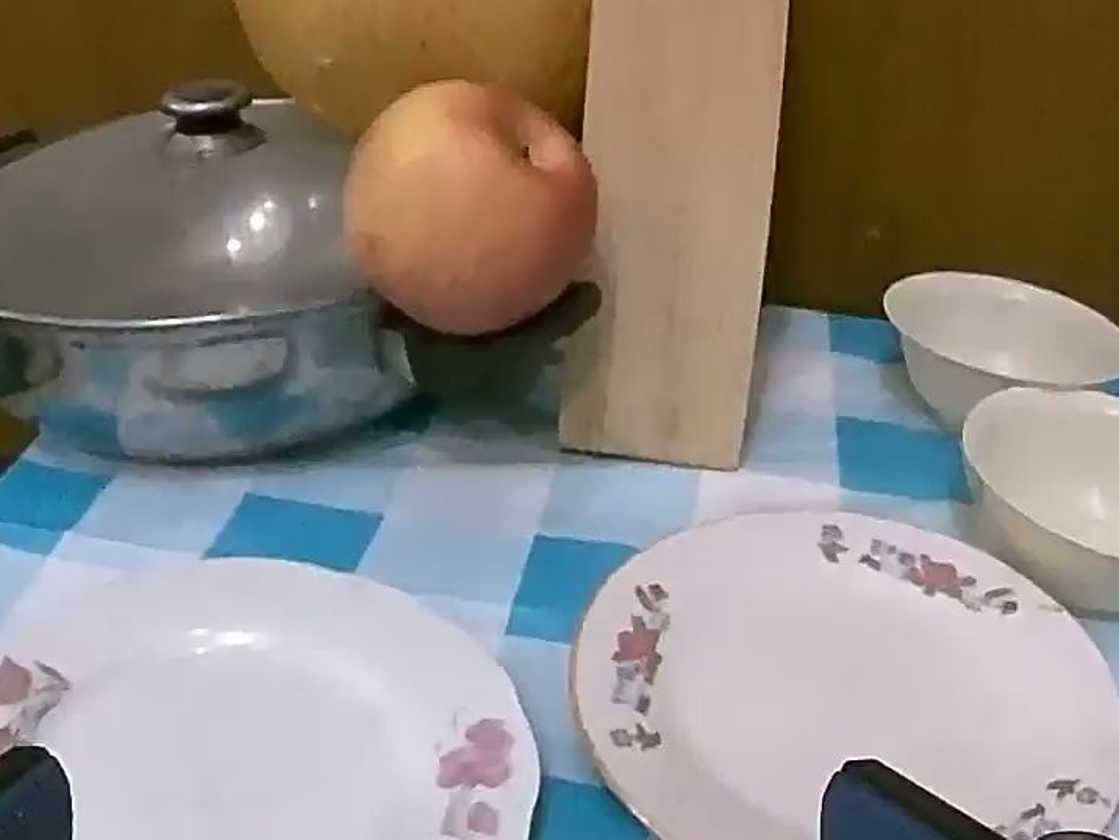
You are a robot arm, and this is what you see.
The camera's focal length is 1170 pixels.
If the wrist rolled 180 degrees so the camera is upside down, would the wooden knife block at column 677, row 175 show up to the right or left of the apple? left
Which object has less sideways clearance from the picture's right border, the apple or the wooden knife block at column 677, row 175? the wooden knife block
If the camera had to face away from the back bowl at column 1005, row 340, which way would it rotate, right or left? left
